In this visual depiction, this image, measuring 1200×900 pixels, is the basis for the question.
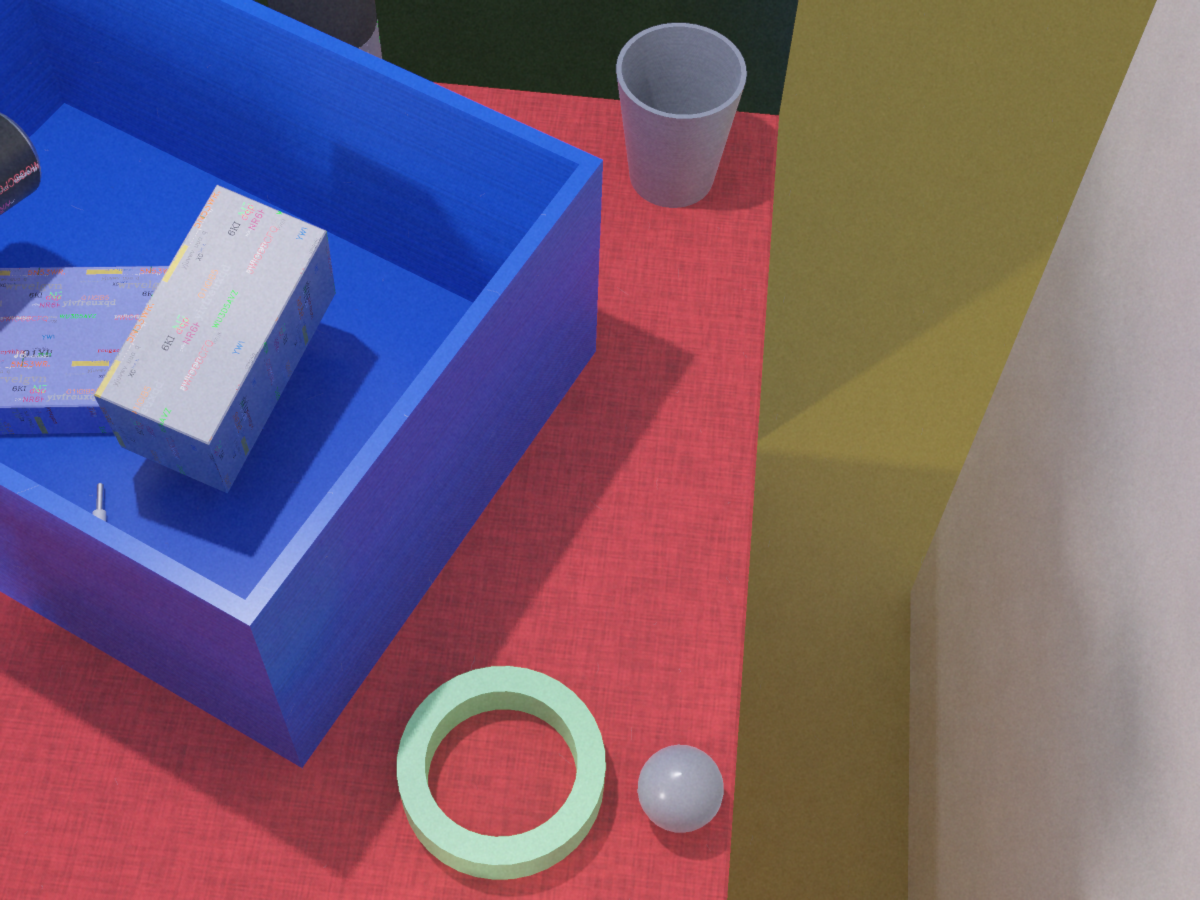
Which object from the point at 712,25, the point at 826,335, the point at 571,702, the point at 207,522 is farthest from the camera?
the point at 826,335

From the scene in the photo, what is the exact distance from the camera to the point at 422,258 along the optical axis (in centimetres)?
98.2

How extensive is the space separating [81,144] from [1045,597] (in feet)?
2.275

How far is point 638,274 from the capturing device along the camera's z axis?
100.8 centimetres

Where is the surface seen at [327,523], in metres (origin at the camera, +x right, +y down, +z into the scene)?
(-0.119, 0.032, 0.721)

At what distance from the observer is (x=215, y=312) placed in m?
0.849

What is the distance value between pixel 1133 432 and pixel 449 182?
41.0 cm

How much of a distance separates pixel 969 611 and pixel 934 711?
14.7cm

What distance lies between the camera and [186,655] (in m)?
0.787

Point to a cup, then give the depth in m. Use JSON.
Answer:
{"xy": [679, 86], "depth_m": 1.024}

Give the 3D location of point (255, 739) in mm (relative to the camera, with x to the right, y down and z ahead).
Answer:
(-176, 148, 845)

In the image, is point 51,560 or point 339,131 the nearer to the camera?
point 51,560

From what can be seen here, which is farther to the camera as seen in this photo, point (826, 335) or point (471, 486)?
point (826, 335)

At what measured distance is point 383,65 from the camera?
2.830 feet

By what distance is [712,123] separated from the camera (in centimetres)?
96.2

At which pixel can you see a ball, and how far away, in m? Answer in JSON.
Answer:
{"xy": [680, 788], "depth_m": 0.796}

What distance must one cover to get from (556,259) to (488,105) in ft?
0.907

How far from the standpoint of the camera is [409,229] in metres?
0.964

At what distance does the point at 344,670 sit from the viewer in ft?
2.724
